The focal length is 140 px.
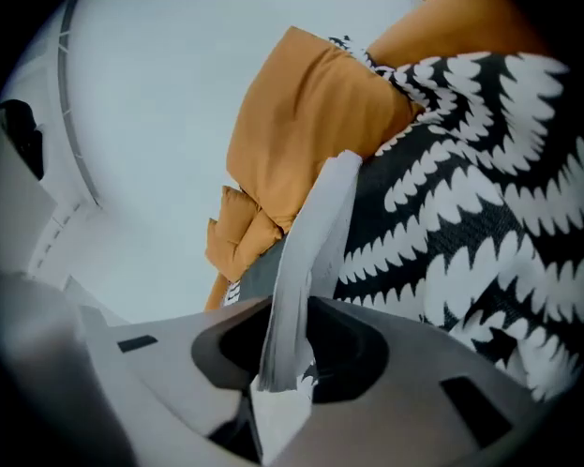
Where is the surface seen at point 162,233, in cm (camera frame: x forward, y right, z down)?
(112.4, -127.6, 0.0)

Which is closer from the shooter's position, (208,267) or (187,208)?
(187,208)

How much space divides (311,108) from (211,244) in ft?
3.156

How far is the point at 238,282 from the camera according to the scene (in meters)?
0.924

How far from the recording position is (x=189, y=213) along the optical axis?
3.081ft

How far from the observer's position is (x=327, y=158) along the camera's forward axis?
290 mm

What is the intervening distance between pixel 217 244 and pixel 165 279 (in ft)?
3.508

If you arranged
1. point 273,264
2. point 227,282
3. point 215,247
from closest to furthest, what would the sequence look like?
point 273,264, point 215,247, point 227,282

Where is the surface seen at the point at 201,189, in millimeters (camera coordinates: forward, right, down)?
(815, -592, -282)

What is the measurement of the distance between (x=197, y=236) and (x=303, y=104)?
1.227 meters

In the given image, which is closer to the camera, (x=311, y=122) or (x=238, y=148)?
(x=311, y=122)

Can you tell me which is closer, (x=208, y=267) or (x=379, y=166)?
(x=379, y=166)

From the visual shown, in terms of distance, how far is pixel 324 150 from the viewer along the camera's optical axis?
28.1 centimetres

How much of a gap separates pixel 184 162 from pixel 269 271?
0.866m

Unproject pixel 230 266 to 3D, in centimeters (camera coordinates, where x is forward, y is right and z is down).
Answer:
(91.2, -42.0, 22.7)

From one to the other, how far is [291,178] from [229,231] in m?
0.485

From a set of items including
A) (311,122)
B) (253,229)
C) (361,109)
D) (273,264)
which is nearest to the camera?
(361,109)

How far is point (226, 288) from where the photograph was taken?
3.759 feet

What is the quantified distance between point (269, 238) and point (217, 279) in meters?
0.922

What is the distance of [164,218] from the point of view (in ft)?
3.317

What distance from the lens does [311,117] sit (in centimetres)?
25.1

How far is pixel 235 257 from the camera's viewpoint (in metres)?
0.832

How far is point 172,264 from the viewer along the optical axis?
48.50 inches
